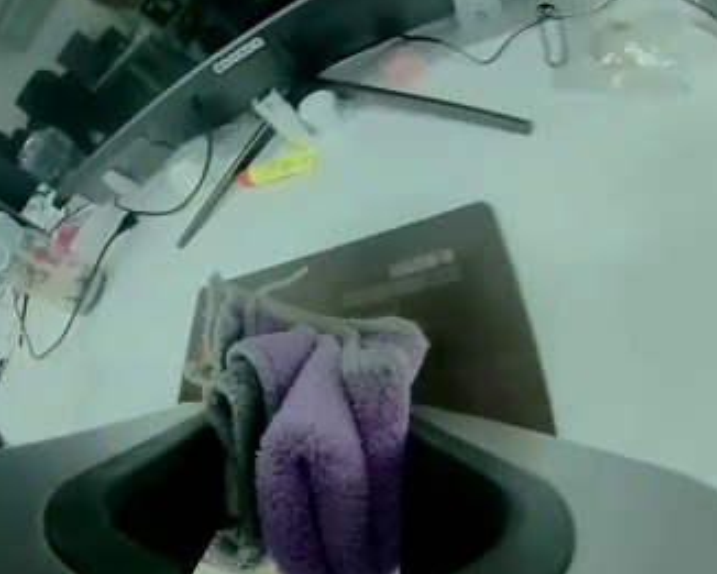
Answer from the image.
(1) Depth reading at the bunched purple cloth at (x=320, y=469)? Give it in centimetres.
Solution: 7.5
(2) I'm trying to tell which is farther from the camera, point (x=104, y=515) or point (x=124, y=203).
Solution: point (x=124, y=203)
(3) What's the depth to point (x=27, y=42)? Give it in centimetres.
Solution: 13.7
(4) From where this photo was taken, how far away is point (x=363, y=377)? Give it in centimetres.
Solution: 8.7
(5) What distance is there between point (x=104, y=515) and the bunched purple cloth at (x=320, y=469)? Give it in centimetres.
Solution: 4.7
